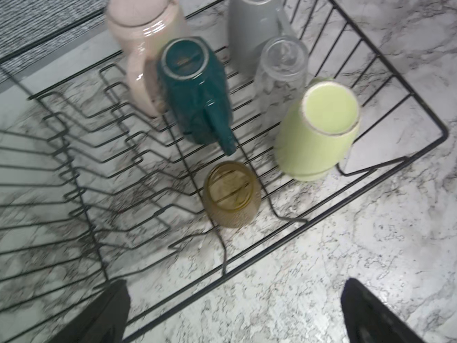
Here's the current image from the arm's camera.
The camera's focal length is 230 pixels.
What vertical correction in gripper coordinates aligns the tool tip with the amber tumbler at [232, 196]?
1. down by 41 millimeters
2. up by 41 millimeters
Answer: 1
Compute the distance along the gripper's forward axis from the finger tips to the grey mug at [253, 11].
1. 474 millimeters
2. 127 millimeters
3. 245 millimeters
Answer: 3
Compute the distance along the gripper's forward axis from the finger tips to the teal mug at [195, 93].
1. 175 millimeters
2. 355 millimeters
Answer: 1
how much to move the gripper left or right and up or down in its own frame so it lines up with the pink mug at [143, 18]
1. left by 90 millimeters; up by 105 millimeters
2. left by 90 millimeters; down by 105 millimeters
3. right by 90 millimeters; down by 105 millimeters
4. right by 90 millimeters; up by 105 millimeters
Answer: 1
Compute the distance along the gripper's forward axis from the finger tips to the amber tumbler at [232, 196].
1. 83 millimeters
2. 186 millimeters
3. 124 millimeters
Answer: 3
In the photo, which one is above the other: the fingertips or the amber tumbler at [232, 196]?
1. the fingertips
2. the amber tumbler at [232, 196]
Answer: 2
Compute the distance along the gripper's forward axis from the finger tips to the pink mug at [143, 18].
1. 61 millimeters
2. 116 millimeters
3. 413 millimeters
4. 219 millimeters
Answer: 4
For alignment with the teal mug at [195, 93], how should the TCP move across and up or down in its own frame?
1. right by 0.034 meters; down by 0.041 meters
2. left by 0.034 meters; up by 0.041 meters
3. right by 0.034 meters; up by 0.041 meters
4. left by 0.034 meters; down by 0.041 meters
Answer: 2
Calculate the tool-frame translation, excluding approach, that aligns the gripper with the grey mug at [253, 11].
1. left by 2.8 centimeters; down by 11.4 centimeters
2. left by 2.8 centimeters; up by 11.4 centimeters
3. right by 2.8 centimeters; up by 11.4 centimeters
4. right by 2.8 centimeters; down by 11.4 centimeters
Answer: 3
